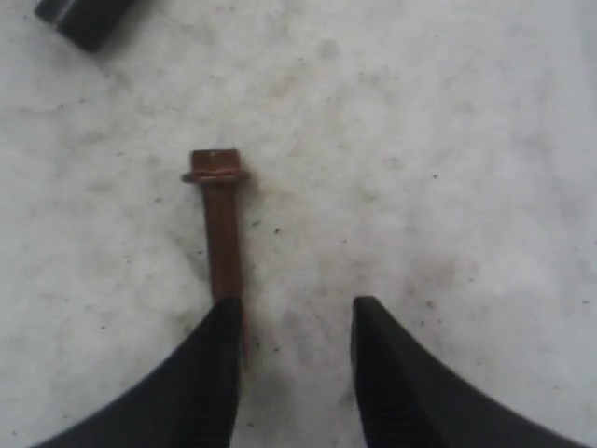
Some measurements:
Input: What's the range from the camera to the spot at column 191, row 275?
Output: 146 mm
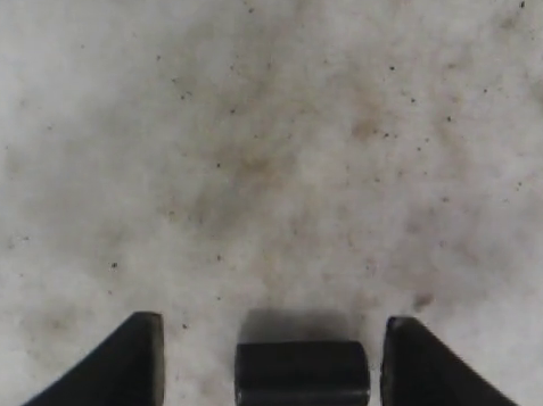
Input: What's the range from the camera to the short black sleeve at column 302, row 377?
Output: 144 mm
